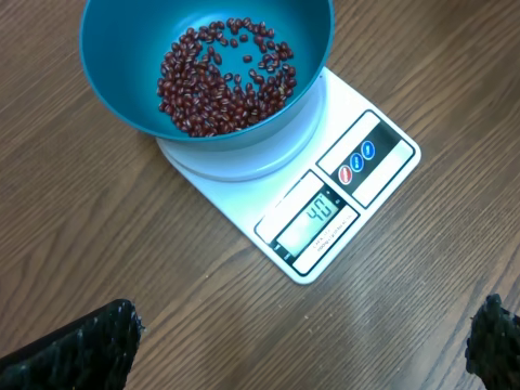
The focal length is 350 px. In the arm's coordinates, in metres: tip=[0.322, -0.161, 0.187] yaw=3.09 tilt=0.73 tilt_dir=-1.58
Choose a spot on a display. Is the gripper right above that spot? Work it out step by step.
Display: pixel (320, 212)
Where the gripper would land: (317, 303)
Gap right in the picture ≈ 0.001 m
Gap up in the picture ≈ 0.069 m
Picture right, in the arm's axes = (cos(yaw), sin(yaw)) = (cos(3.09), sin(3.09)) = (-0.999, 0.052)
Picture up, in the arm's axes = (-sin(yaw), cos(yaw)) = (-0.052, -0.999)
Move = gap right × picture right + gap up × picture up = 0.001 × (-0.999, 0.052) + 0.069 × (-0.052, -0.999) = (-0.005, -0.069) m
Goal = tip + move = (0.322, -0.161) + (-0.005, -0.069) = (0.317, -0.230) m
Length of the move = √((-0.005)² + (-0.069)²) = 0.069 m
Lined up (within 0.02 m)? 0.069 ≥ 0.02, so no
